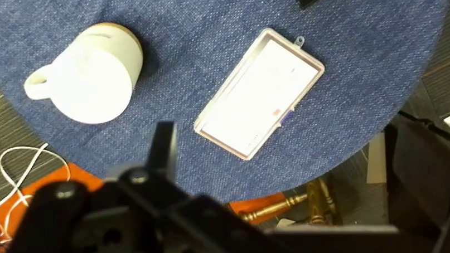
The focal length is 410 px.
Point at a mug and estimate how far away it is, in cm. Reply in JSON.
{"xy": [86, 80], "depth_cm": 42.4}
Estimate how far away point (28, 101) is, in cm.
56.1
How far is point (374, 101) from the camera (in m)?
0.56
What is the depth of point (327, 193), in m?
1.20
